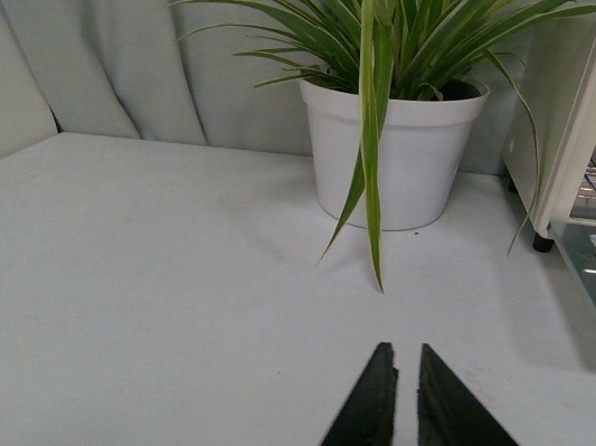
**Question:** Tell me how far the end effector's fingertips are from the oven located at <583, 123>.
1) 71 cm 2) 15 cm 3) 32 cm 4) 155 cm
**Answer:** 3)

